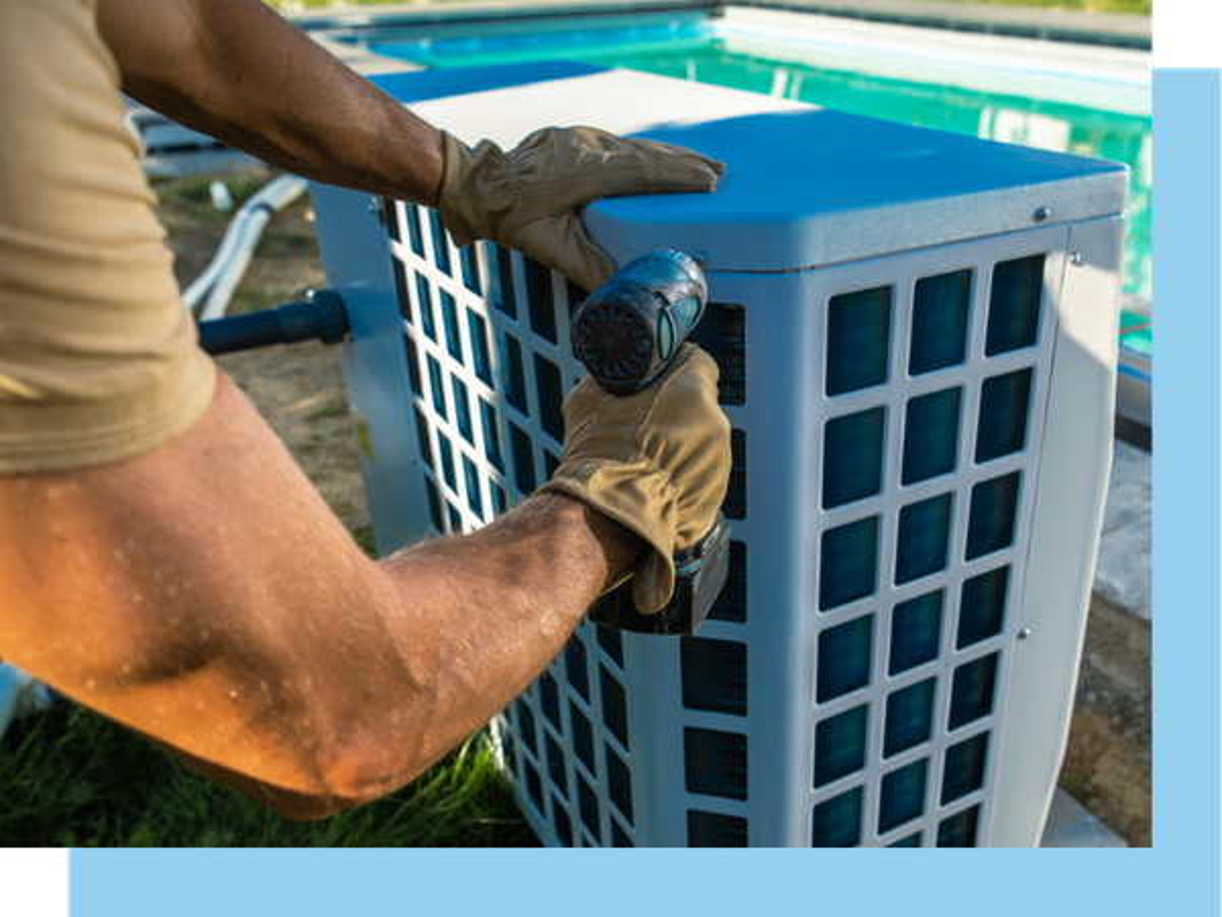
**Guess how far the tan work glove at [559, 192] is from the lens. Use a full sentence.**
Looking through the camera, the tan work glove at [559, 192] is about 89.3 cm away.

**How far does the tan work glove at [559, 192] sit from the point at [43, 445]? Use a full sentence.**
The point at [43, 445] and the tan work glove at [559, 192] sit about 37.7 cm from each other.

**Is the gap between the camera and the cordless drill smaller than 40 cm? (yes/no)**
No

**Distance of the pool heat pump unit from the lens? Use a full sentence.**
From the viewpoint of this photo, the pool heat pump unit is 87.7 cm away.

